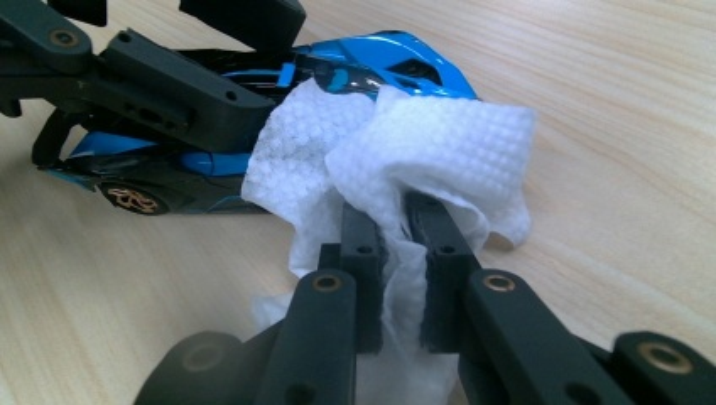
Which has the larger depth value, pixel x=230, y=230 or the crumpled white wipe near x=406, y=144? pixel x=230, y=230
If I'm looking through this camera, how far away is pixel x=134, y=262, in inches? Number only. 5.1
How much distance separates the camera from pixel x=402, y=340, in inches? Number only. 3.0
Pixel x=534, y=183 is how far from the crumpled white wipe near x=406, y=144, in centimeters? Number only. 6.3
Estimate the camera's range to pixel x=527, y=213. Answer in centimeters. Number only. 10.9
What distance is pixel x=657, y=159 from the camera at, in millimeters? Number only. 117
